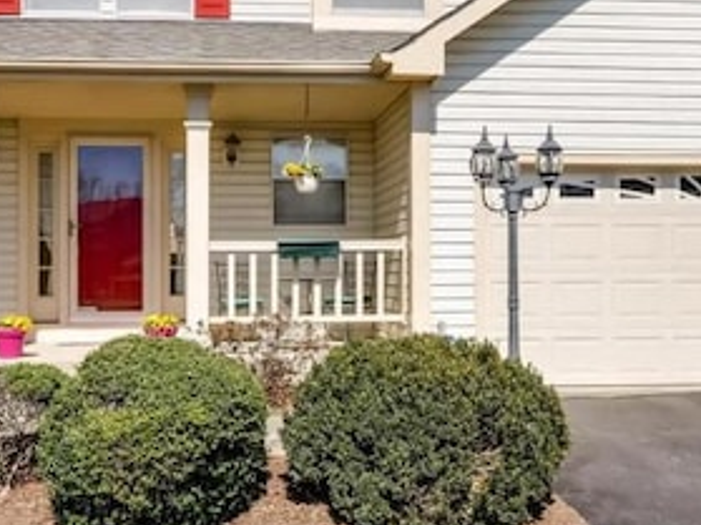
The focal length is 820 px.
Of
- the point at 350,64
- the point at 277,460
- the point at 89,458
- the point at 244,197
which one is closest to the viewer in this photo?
the point at 89,458

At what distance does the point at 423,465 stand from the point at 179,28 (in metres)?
6.02

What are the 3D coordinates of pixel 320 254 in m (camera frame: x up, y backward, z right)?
(0.08, -7.94, -0.31)

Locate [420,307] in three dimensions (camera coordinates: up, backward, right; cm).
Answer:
(-42, -814, 65)

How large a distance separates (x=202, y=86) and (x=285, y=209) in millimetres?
2742

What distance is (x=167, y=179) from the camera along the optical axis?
10081 millimetres

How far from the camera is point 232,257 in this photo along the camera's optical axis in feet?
26.0

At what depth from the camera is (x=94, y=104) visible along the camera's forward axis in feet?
29.2

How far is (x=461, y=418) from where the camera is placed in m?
5.06

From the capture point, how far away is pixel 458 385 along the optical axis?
16.9 feet

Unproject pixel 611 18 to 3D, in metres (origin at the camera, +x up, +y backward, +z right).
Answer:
(2.46, -8.39, 2.59)

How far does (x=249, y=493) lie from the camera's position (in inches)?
211

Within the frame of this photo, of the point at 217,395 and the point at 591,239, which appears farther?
the point at 591,239

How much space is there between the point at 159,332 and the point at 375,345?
272 centimetres

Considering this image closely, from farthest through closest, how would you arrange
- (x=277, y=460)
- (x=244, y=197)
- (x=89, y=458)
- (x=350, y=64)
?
1. (x=244, y=197)
2. (x=350, y=64)
3. (x=277, y=460)
4. (x=89, y=458)

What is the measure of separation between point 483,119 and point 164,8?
4.07 metres

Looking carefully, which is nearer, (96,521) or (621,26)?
(96,521)

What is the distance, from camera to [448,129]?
27.0 ft

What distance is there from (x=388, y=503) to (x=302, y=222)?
18.5 ft

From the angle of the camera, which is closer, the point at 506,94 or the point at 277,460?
the point at 277,460

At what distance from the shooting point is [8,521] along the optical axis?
16.6ft

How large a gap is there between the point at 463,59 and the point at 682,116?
233 centimetres

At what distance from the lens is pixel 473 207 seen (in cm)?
832
